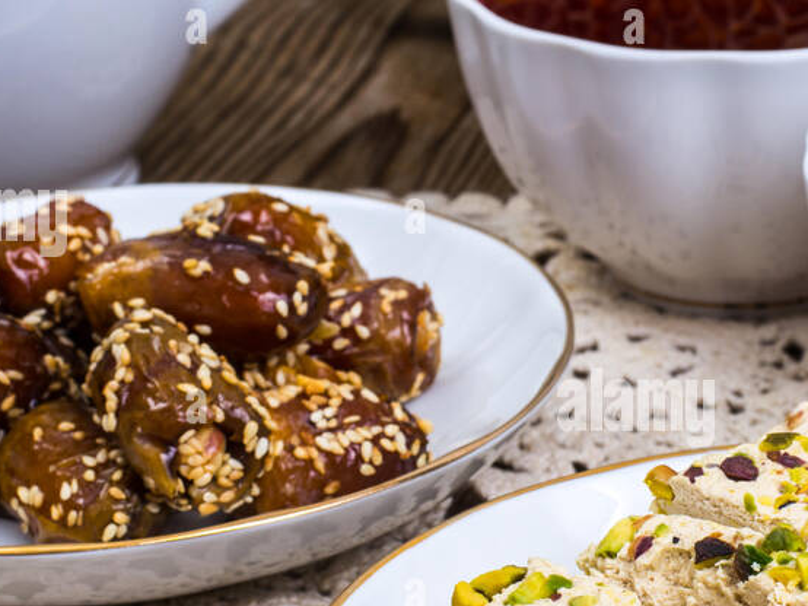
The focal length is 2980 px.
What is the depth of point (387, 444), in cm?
50.1
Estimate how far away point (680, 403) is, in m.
0.563
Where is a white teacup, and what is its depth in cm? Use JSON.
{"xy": [700, 113], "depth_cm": 55.5}
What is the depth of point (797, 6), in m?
0.609
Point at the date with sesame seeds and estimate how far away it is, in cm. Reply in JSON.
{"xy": [207, 289], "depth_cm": 50.8}
